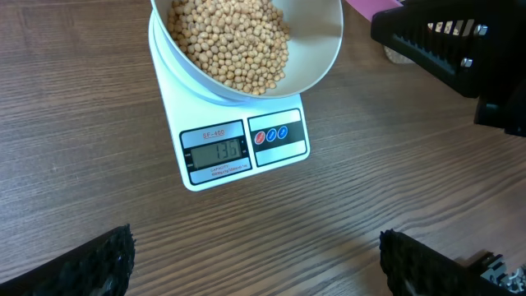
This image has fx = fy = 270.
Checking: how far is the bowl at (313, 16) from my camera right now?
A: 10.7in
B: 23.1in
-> A
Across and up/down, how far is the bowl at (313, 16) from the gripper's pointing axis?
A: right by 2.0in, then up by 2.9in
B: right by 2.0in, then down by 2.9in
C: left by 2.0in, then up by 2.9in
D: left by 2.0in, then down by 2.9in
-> A
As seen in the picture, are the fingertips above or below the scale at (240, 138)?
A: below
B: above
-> A
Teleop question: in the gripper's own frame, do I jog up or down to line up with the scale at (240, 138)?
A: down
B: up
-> A
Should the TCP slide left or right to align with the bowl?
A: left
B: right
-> B
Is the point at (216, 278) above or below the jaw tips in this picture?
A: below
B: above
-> A
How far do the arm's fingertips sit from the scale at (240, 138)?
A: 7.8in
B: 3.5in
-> A
